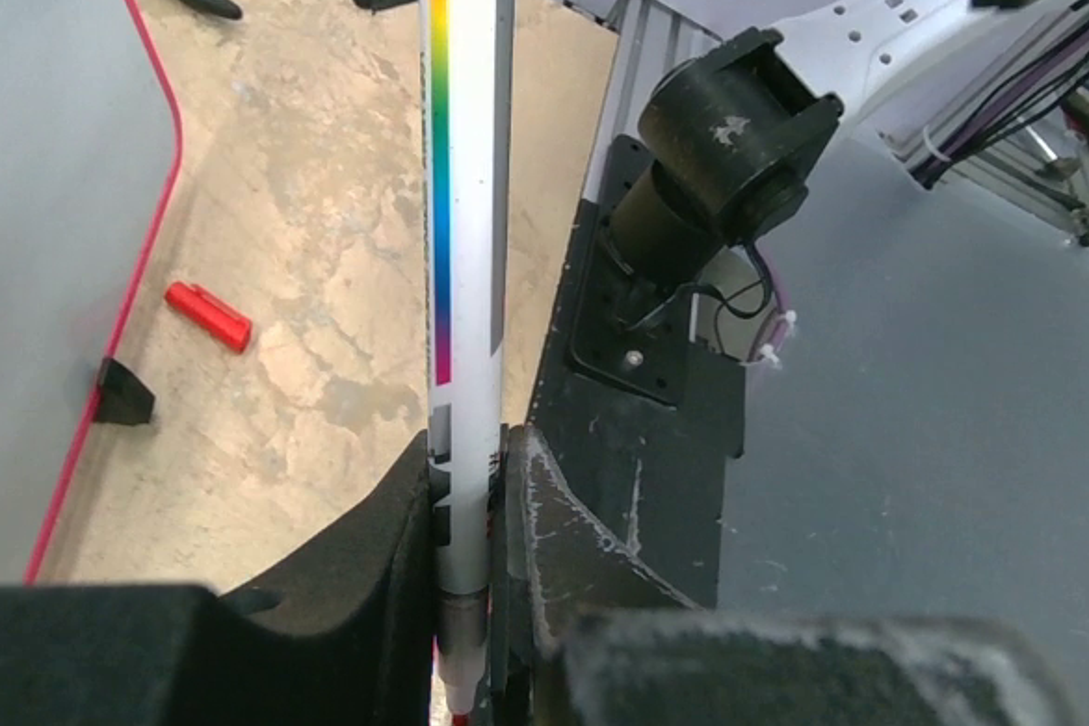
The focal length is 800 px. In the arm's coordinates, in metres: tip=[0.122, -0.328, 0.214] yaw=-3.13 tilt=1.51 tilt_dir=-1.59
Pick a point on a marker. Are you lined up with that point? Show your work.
Marker: at (469, 192)
Where the gripper would land if it went straight down: (296, 683)
Gap right in the image ≈ -0.025 m, after correcting for the viewing angle (in raw pixels, the point is right of the landing spot)
Gap up in the image ≈ -0.005 m, after correcting for the viewing angle (in raw pixels, the point is above the landing spot)
Image right, in the arm's axes = (cos(yaw), sin(yaw)) = (cos(-3.13), sin(-3.13)) = (-1.000, -0.012)
Image up, in the arm's axes = (-sin(yaw), cos(yaw)) = (0.012, -1.000)
Move = gap right × image right + gap up × image up = -0.025 × (-1.000, -0.012) + (-0.005) × (0.012, -1.000) = (0.025, 0.005) m
Goal = tip + move = (0.122, -0.328) + (0.025, 0.005) = (0.147, -0.323) m
Length of the move = √(0.025² + 0.005²) = 0.025 m
Lined up (within 0.02 m)? 0.025 ≥ 0.02, so no
